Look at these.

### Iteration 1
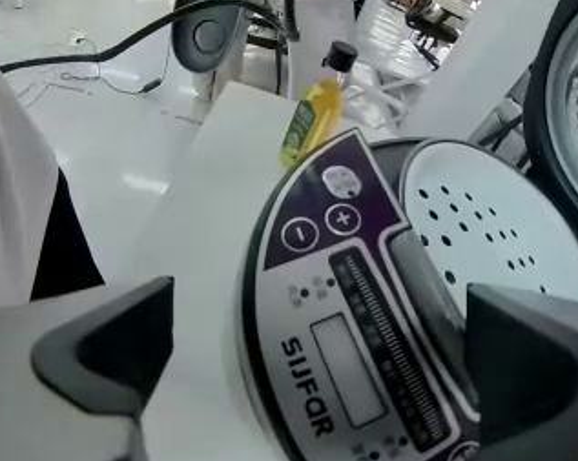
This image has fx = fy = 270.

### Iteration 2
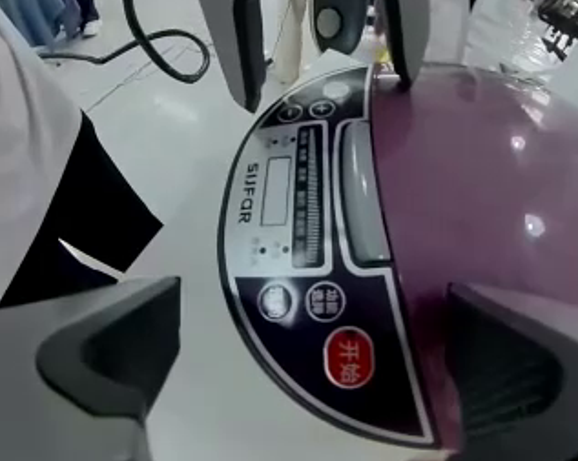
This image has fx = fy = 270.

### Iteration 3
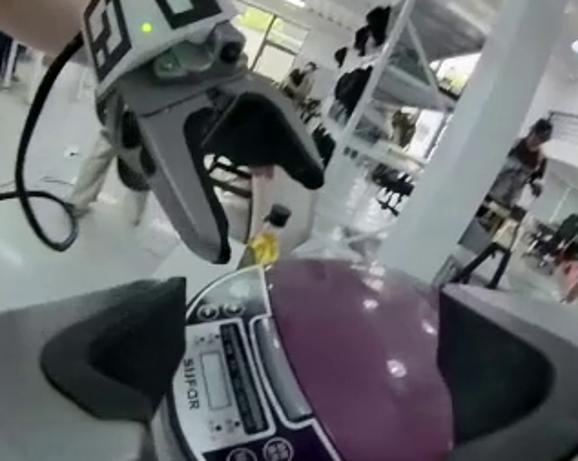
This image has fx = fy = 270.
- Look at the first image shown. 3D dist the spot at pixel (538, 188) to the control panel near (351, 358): 290 mm
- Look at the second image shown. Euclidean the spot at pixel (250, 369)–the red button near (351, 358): 228 mm
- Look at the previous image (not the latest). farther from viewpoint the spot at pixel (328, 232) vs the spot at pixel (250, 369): the spot at pixel (250, 369)
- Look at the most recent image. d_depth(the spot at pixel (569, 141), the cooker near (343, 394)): 3406 mm
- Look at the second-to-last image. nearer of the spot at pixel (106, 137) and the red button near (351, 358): the red button near (351, 358)
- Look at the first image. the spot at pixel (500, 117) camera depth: 1028 mm
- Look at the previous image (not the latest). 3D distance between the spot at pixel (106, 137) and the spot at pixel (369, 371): 1635 mm
